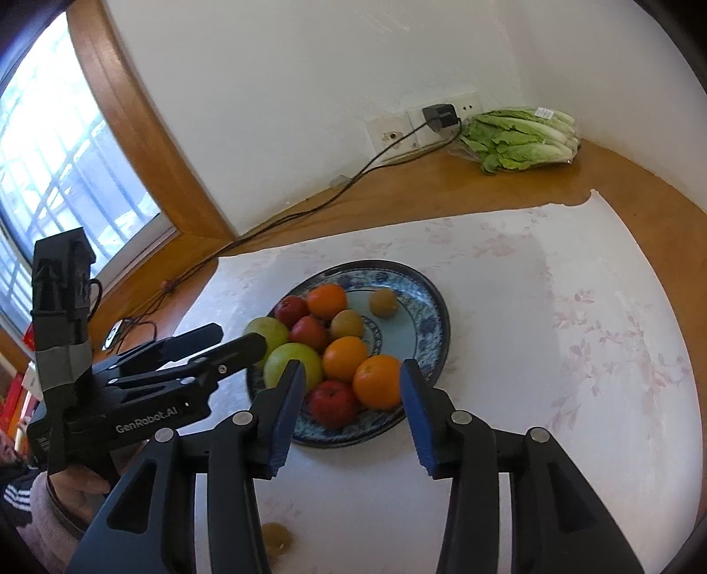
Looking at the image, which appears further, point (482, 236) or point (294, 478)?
point (482, 236)

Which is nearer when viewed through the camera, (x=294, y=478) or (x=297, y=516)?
(x=297, y=516)

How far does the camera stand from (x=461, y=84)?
408 millimetres

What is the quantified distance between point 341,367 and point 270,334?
2.66 inches

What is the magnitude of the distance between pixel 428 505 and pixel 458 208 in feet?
1.032

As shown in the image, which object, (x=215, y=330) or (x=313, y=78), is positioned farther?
(x=313, y=78)

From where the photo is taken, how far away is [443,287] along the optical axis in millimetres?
231

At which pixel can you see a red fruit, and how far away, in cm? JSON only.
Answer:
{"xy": [332, 402], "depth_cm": 16.1}

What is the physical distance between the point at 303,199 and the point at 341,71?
274 mm

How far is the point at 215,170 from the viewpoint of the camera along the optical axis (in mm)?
430

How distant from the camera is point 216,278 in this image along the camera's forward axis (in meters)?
0.425

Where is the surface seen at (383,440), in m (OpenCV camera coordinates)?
(0.020, 0.093, 0.163)

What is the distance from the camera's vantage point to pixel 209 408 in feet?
0.376

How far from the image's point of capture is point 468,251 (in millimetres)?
249

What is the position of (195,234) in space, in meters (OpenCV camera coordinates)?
(-0.328, -0.136, 0.482)

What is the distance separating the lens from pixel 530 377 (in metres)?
0.148

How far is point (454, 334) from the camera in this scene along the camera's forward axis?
0.196 meters

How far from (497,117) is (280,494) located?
1.802ft
